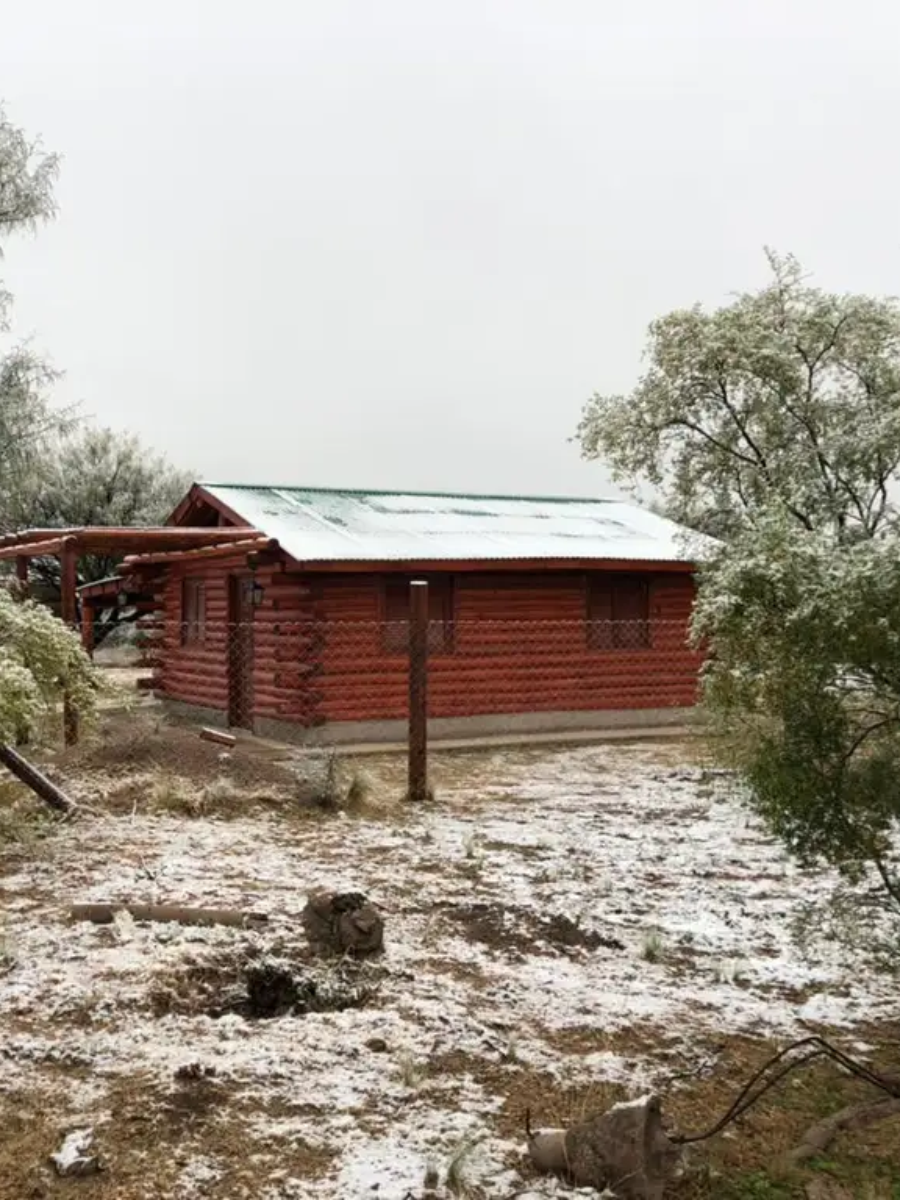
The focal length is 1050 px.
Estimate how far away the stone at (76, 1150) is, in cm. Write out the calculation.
Edge pixels: (50, 1157), (101, 1158)
Physical size: about 17.4 cm
Size in the image = sqrt((101 - 50)^2 + (1158 - 1157)^2) = 51 px
Depth = focal length * physical size / size in the image = 1050 * 17.4 / 51 = 358.2 cm
